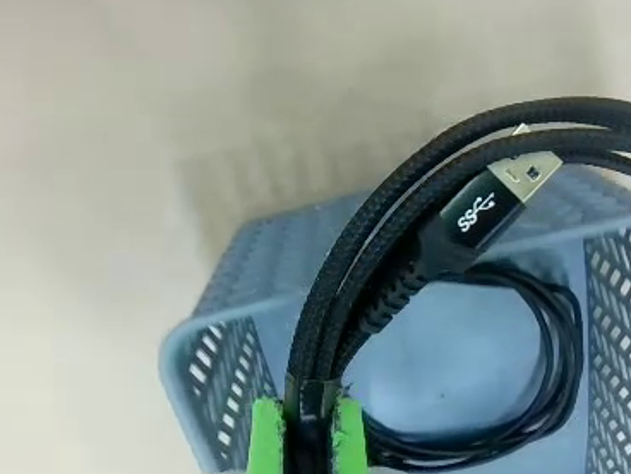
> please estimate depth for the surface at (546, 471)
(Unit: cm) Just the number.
40.7
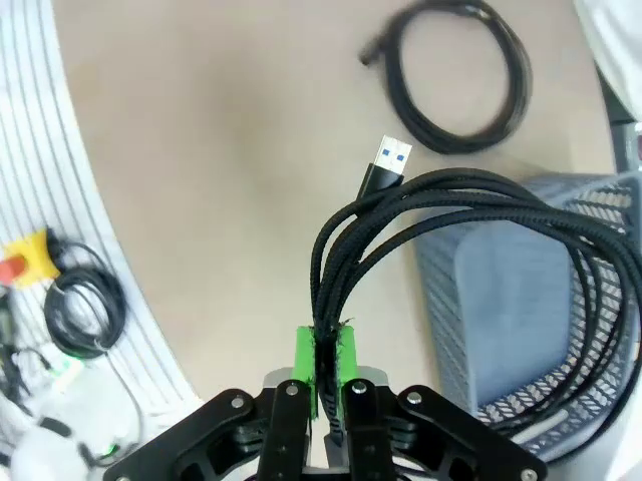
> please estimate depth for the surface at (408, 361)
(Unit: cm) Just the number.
39.5
